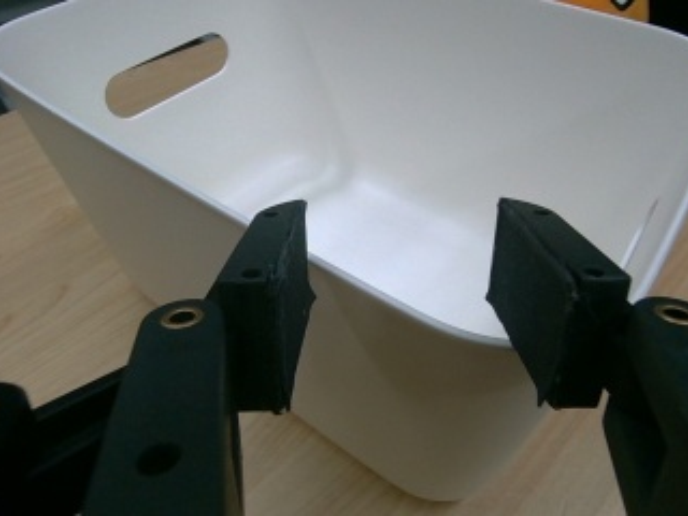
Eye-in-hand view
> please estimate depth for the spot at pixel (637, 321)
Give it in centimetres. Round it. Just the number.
7
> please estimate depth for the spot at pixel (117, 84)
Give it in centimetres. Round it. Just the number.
47
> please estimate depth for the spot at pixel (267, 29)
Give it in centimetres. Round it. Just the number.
31
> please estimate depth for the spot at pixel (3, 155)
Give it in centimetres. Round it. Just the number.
40
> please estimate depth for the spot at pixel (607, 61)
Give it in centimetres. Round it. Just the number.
23
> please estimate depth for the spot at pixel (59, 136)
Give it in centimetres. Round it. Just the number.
19
